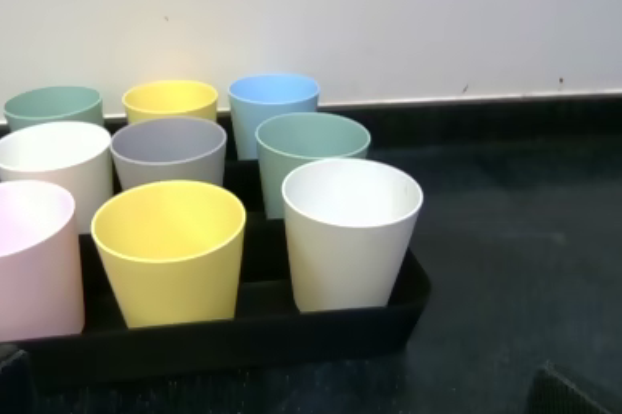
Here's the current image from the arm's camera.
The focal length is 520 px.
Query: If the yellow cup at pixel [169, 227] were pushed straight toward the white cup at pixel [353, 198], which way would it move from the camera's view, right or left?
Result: Right
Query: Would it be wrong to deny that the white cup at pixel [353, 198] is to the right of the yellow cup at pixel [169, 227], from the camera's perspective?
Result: Yes
